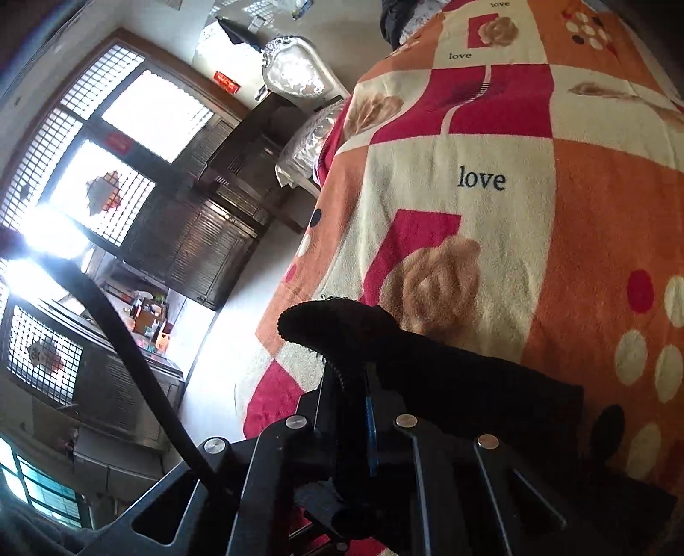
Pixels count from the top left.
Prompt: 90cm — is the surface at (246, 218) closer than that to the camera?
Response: no

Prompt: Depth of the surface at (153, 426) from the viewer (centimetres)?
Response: roughly 197.7cm

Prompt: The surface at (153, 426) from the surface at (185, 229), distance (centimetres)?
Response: roughly 200.9cm

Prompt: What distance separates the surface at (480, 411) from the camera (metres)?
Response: roughly 0.145m

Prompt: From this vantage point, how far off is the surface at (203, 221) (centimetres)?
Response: roughly 204.7cm

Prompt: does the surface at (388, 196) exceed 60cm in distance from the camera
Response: no

